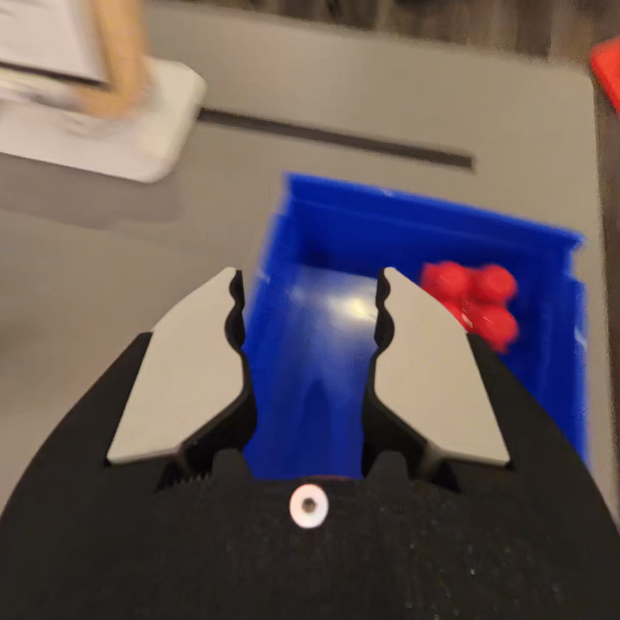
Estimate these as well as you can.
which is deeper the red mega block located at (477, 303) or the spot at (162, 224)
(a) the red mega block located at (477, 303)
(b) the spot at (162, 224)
(b)
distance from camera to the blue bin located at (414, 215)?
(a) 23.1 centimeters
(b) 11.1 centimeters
(a)
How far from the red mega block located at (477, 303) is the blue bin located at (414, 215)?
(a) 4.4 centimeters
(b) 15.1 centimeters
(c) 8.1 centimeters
(c)
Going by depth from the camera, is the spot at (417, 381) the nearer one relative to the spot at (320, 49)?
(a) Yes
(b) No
(a)
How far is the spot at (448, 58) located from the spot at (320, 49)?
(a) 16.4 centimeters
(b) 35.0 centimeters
(a)
